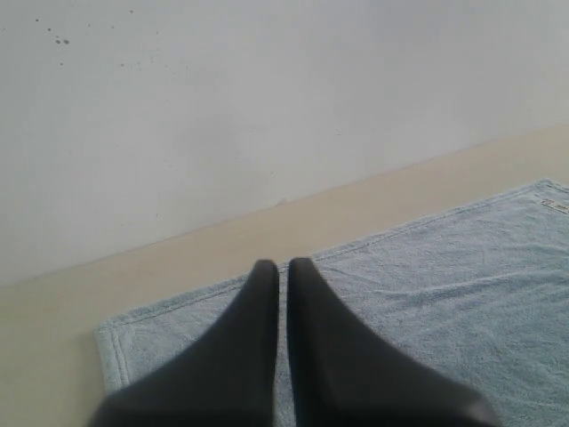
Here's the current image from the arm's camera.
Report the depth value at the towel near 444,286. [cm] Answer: It's roughly 53.0cm from the lens.
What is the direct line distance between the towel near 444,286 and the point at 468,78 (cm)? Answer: I'd say 47.1cm.
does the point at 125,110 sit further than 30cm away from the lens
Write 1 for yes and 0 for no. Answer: 1
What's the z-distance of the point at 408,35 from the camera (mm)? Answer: 738mm from the camera.
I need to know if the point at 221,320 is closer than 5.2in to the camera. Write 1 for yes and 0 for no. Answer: 1
